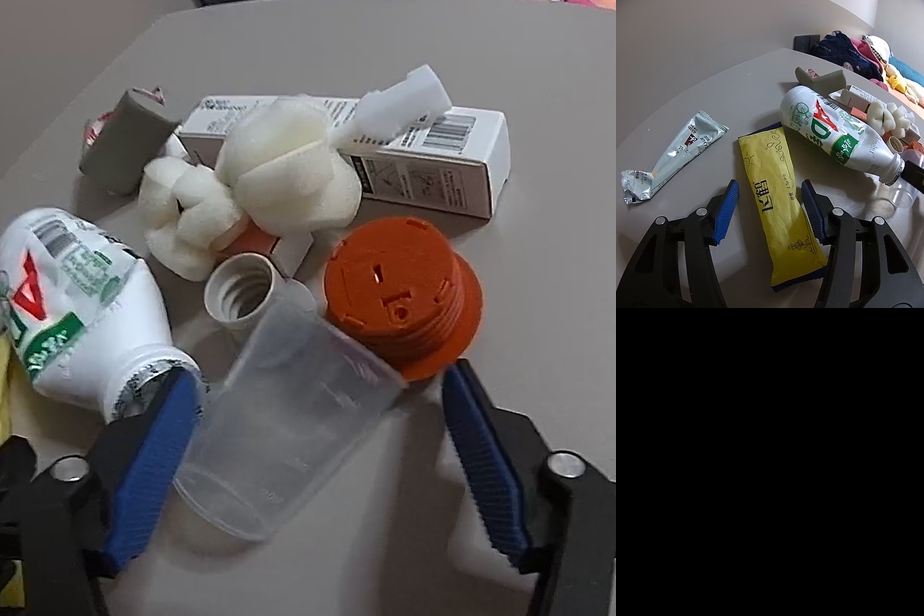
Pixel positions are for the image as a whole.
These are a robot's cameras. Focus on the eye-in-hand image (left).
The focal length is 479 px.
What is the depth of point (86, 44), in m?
0.368
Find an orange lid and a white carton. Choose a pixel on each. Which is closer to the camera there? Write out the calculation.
Orange lid: pixel (402, 305), depth ≈ 11.4 cm
White carton: pixel (433, 165), depth ≈ 14.7 cm
Compare the depths: 11.4 < 14.7
Closer to the camera: orange lid
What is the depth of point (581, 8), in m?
0.209
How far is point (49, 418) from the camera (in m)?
0.172
